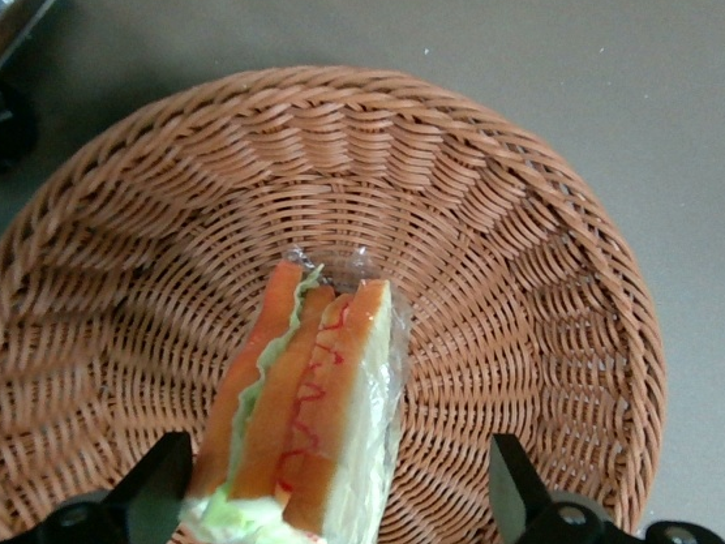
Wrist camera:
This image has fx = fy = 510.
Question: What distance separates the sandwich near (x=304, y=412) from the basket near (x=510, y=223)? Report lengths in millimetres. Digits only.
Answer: 128

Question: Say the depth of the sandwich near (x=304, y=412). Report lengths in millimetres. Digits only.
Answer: 152

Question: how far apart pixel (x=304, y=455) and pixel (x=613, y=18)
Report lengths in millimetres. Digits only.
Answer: 249

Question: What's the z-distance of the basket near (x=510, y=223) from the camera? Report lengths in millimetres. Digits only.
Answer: 225

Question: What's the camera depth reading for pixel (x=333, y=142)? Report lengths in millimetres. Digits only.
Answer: 218

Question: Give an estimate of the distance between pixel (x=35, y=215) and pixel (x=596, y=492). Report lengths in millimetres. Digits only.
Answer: 263

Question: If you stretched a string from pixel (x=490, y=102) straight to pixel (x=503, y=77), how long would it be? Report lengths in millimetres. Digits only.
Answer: 13

